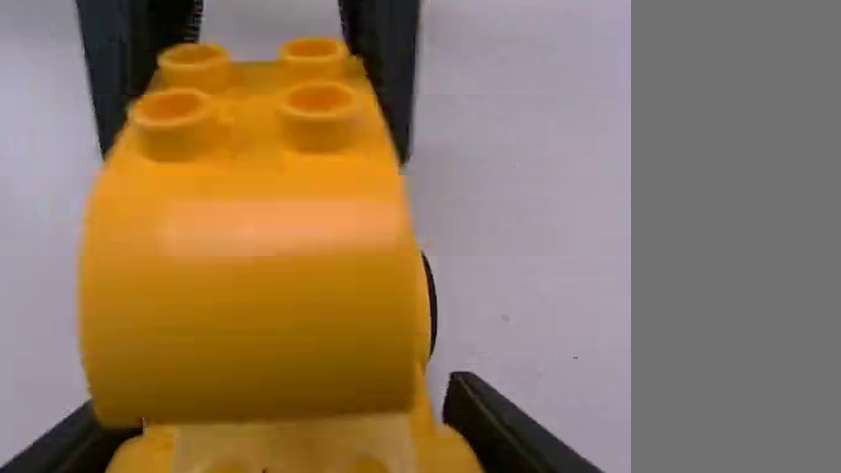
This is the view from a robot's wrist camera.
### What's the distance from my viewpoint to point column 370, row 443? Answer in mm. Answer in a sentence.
Looking through the camera, point column 370, row 443 is about 66 mm away.

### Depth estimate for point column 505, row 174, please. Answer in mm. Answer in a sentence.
Point column 505, row 174 has a depth from the camera of 175 mm.

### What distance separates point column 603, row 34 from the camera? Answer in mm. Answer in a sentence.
The distance from the camera to point column 603, row 34 comes out to 262 mm.

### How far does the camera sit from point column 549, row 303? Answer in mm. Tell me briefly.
The scene depth at point column 549, row 303 is 136 mm.

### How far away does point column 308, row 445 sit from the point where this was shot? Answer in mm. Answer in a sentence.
Seen from the camera, point column 308, row 445 lies at a depth of 65 mm.

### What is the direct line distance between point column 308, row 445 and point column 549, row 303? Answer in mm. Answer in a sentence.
A string stretched from point column 308, row 445 to point column 549, row 303 would measure 96 mm.

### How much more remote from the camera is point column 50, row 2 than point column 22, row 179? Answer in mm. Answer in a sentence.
Relative to point column 22, row 179, point column 50, row 2 is further back by 114 mm.

